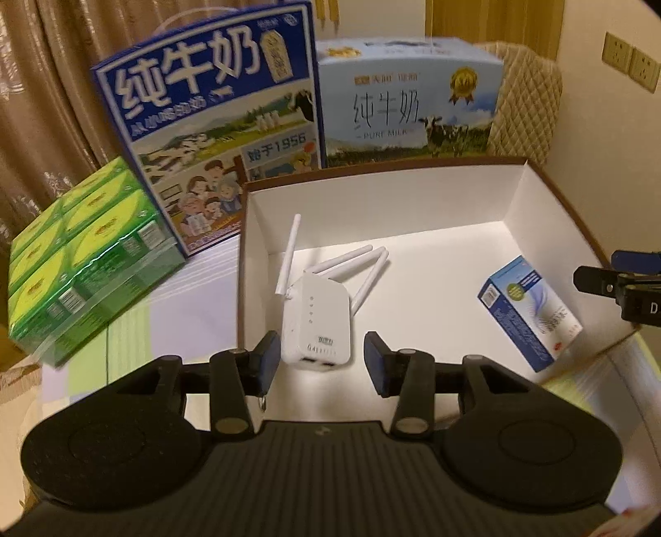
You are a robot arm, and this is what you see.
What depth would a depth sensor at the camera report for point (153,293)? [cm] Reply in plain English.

The range from the camera to point (153,293) is 34.0 centimetres.

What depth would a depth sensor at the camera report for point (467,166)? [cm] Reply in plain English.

The range from the camera to point (467,166) is 29.1 centimetres.

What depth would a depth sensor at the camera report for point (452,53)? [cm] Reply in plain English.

The range from the camera to point (452,53) is 29.7 centimetres.

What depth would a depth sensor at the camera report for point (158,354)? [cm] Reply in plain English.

The range from the camera to point (158,354) is 29.1 centimetres.

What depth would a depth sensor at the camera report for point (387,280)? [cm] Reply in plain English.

The range from the camera to point (387,280) is 33.4 centimetres.

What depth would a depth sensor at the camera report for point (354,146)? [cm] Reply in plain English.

The range from the camera to point (354,146) is 36.0 centimetres.

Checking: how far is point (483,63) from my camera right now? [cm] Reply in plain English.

The camera is separated from point (483,63) by 29.4 centimetres.

